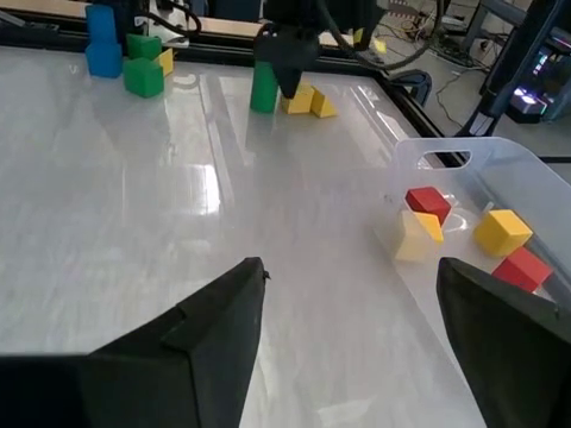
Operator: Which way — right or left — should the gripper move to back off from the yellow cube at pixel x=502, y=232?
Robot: left
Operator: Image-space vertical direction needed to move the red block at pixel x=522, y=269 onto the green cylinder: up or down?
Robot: up
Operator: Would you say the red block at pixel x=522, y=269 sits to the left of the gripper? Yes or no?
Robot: no
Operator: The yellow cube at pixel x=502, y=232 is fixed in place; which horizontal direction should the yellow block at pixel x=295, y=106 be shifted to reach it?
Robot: right
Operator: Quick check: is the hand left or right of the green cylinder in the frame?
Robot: right
